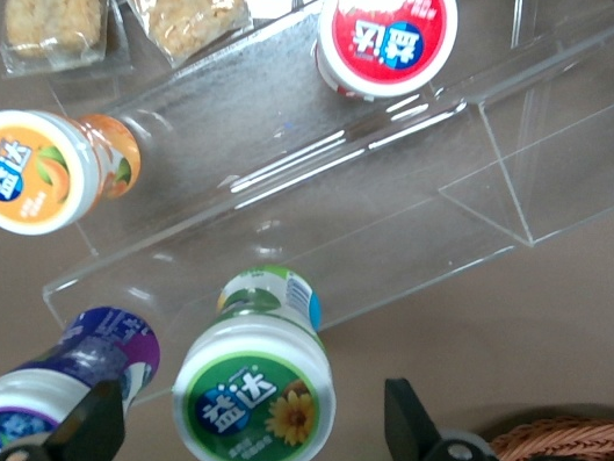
If this photo were printed on thin paper and viewed through the back against a light, would the red-lidded bottle @ (388, 22) appear to the left or right of the orange-lidded bottle @ (29, 171)?
=> left
In a swap of the orange-lidded bottle @ (29, 171) and the red-lidded bottle @ (388, 22), is the orange-lidded bottle @ (29, 171)'s trip across the image toward the right or left?
=> right
